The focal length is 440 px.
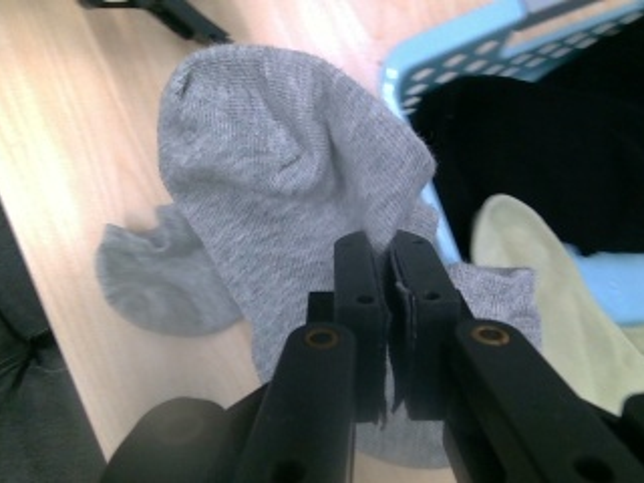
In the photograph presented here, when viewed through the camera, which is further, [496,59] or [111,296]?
[111,296]

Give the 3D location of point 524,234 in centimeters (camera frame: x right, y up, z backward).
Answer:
(11.0, 0.4, -23.4)

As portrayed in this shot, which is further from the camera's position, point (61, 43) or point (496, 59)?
point (61, 43)

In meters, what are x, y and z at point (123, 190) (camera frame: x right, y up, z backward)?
(-0.114, 0.030, -0.257)

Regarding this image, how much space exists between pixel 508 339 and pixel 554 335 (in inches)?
7.75

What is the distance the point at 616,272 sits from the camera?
248mm

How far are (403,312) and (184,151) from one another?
8.5cm

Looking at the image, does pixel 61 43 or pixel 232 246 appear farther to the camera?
pixel 61 43

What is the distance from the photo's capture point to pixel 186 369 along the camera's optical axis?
25.6 cm

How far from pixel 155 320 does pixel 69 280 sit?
0.07 metres

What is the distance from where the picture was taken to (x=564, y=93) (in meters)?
0.23

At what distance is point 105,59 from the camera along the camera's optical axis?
258 millimetres

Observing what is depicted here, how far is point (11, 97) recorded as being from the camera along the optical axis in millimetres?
259

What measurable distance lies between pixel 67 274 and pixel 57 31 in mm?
142

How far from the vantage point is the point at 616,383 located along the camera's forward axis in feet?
0.78

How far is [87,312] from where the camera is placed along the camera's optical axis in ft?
0.85

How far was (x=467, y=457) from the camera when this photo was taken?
0.222 feet

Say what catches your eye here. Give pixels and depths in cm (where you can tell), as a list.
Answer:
- basket (437, 61): 17.8 cm
- grey sock (284, 141): 13.8 cm
- cream sock (540, 272)
- black garment (580, 151): 23.5 cm
